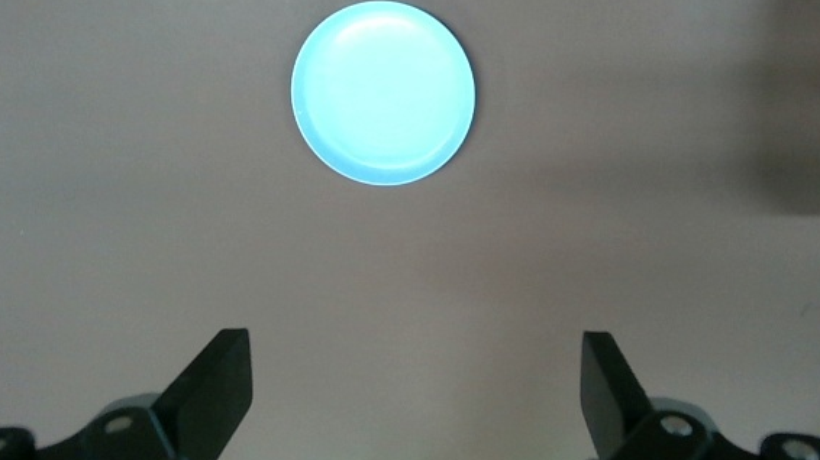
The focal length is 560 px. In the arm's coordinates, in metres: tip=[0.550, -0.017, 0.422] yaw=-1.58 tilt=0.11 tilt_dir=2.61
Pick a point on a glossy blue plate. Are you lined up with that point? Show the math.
Glossy blue plate: pixel (384, 94)
Going straight down, the gripper lands at: (463, 136)
Offset right in the picture ≈ -0.079 m
Offset up in the picture ≈ 0.043 m
Picture right, in the arm's axes = (cos(yaw), sin(yaw)) = (cos(-1.58), sin(-1.58)) = (-0.009, -1.000)
Picture up, in the arm's axes = (-sin(yaw), cos(yaw)) = (1.000, -0.009)
Move = offset right × picture right + offset up × picture up = -0.079 × (-0.009, -1.000) + 0.043 × (1.000, -0.009) = (0.044, 0.079) m
Goal = tip + move = (0.550, -0.017) + (0.044, 0.079) = (0.594, 0.062) m
Distance to move = √(0.044² + 0.079²) = 0.090 m
Lined up (within 0.02 m)? 0.090 ≥ 0.02, so no
